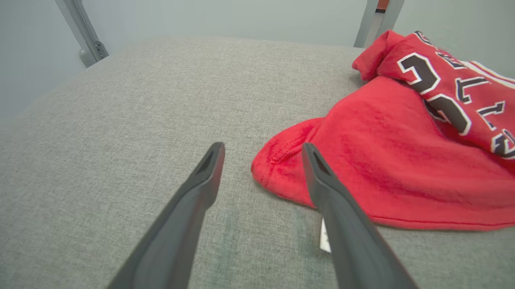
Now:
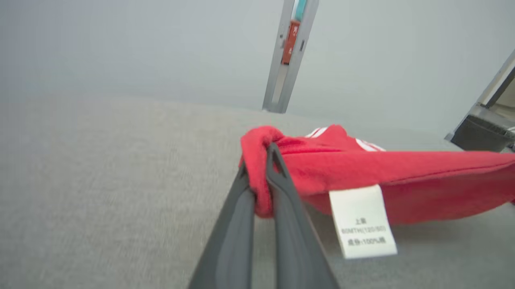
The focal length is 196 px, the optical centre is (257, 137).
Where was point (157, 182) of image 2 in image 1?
[273, 99]
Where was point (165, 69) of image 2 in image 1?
[252, 17]
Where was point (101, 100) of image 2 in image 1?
[207, 40]
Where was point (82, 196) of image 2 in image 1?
[213, 106]
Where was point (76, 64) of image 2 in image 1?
[176, 20]
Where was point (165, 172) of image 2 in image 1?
[279, 93]
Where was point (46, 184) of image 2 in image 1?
[184, 97]
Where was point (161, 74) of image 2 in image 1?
[248, 23]
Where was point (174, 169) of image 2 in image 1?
[286, 91]
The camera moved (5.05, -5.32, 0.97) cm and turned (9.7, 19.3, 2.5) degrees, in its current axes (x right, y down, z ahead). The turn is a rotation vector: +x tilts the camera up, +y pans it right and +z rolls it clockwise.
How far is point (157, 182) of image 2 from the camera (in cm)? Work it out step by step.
In image 1: (273, 99)
Lens distortion: small
Without the rotation = (273, 99) rotated by (-9.7, -19.3, -2.5) degrees = (205, 133)
Disparity in y = 133 − 182 = -49 px
Pixels from centre = 133 − 137 = -4 px
Depth = (focal length × move down − pixels from centre × move ahead) ÷ disparity = (196 × (-5.32) − (-4) × 0.97) ÷ (-49) = (-1042.72 − (-3.88)) ÷ (-49) = -1038.84 ÷ (-49) = 21.2 cm
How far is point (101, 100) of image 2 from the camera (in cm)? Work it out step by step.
In image 1: (207, 40)
Lens distortion: too large to triangulate
Estimated depth ≈ 33.4 cm
